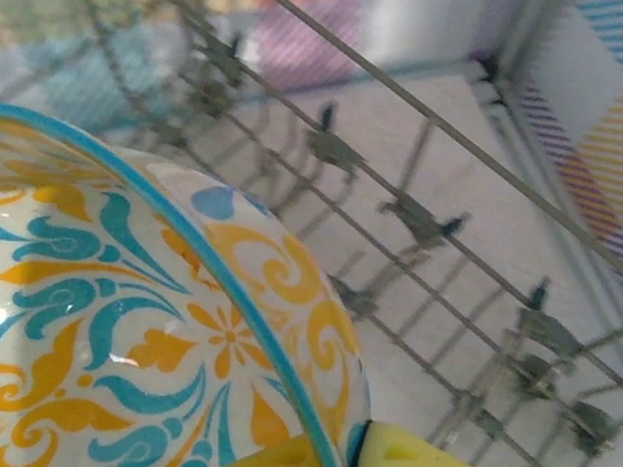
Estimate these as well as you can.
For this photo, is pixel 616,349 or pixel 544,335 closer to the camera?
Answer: Pixel 544,335.
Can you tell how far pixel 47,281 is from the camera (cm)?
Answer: 13.5 cm.
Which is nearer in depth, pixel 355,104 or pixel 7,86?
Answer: Pixel 7,86.
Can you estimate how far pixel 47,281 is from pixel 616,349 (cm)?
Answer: 41.5 cm.
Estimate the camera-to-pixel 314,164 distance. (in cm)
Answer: 44.7 cm.
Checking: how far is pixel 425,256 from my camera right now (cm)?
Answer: 41.2 cm.
